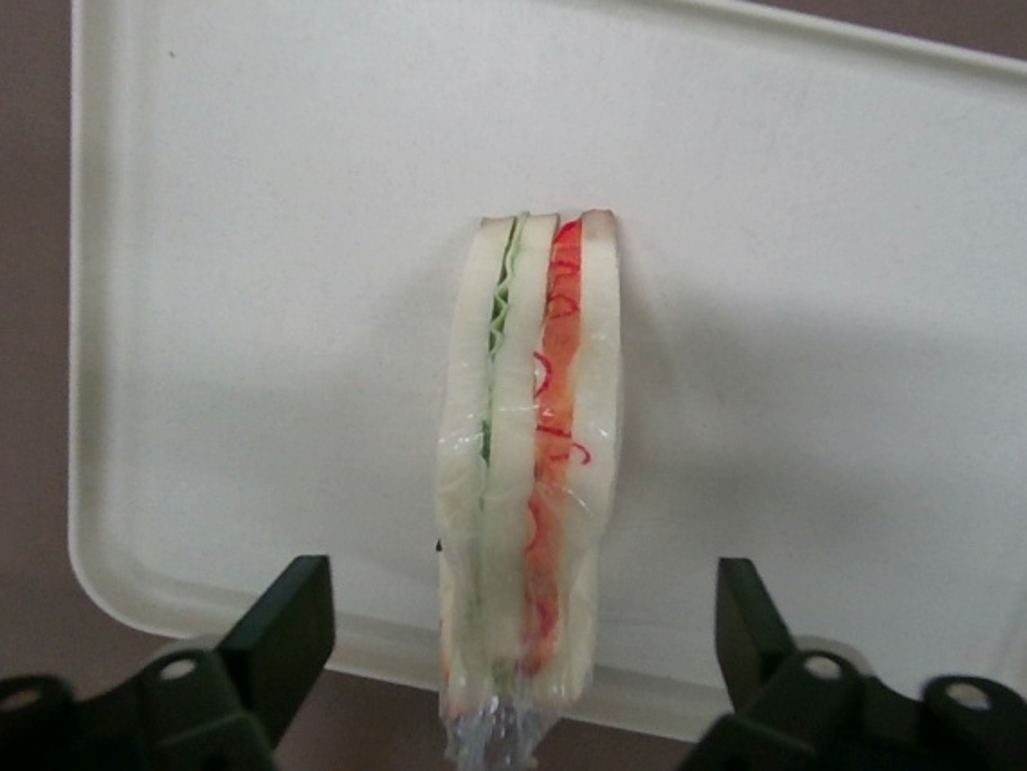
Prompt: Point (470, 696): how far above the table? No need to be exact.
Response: roughly 98 millimetres

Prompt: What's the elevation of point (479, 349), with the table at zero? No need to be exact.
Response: roughly 61 millimetres

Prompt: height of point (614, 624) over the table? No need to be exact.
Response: roughly 0 millimetres

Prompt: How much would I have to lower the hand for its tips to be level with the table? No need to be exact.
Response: roughly 95 millimetres

